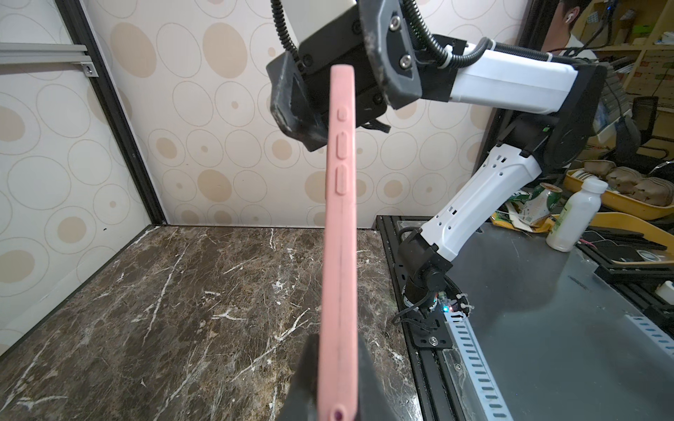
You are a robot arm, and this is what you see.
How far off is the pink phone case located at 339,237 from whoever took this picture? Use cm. Depth: 7.6 cm.
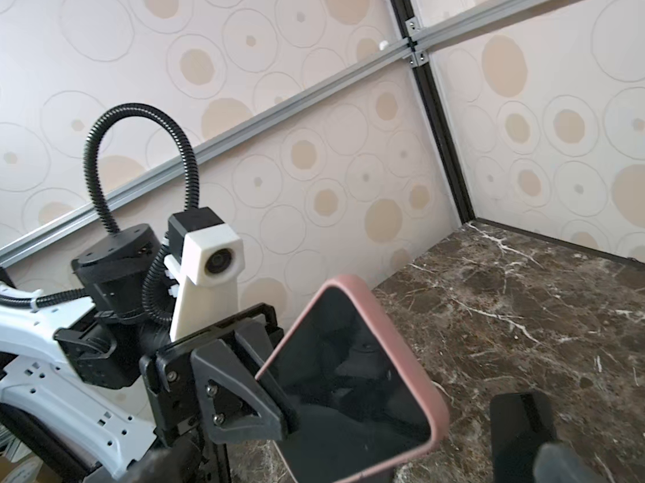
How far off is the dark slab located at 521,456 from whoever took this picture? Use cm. Depth: 43.1 cm.
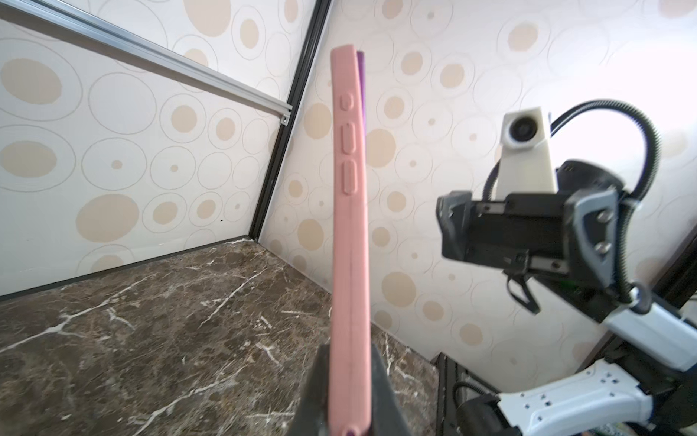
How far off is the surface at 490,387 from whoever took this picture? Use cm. Depth: 67.6 cm.
